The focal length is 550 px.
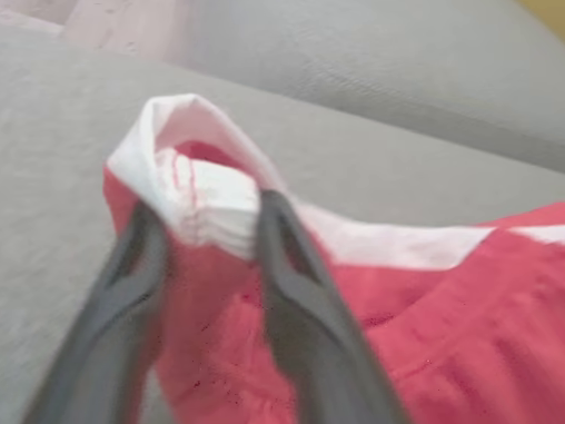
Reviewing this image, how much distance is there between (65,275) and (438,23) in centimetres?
60.7

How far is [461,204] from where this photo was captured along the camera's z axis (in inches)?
12.78

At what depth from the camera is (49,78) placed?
0.891ft

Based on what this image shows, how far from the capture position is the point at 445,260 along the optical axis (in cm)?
20.0

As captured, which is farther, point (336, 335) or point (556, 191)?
point (556, 191)

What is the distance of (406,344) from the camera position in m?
0.179

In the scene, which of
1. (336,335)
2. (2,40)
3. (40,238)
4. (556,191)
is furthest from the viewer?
(556,191)

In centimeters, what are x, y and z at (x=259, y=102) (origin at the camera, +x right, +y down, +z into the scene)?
(-1.4, -6.9, 34.1)

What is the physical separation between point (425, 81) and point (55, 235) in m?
0.463

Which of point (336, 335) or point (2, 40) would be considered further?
point (2, 40)

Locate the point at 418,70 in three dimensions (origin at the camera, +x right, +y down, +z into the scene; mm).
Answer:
(140, -147, 577)

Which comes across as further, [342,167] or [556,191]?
[556,191]

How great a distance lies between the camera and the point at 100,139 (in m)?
0.246

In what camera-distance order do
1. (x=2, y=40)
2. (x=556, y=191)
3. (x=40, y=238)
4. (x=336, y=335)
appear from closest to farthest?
1. (x=336, y=335)
2. (x=40, y=238)
3. (x=2, y=40)
4. (x=556, y=191)

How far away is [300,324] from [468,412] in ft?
0.387

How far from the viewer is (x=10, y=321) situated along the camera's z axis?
0.163m

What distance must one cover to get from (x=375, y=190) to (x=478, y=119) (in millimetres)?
325

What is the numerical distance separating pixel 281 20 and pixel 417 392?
0.507m

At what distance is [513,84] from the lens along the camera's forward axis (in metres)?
0.634

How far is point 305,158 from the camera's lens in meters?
0.302

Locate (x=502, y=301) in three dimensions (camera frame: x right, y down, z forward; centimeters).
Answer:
(6.8, 2.8, 18.4)

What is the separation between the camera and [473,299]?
0.185 metres

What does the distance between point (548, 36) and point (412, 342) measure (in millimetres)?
855
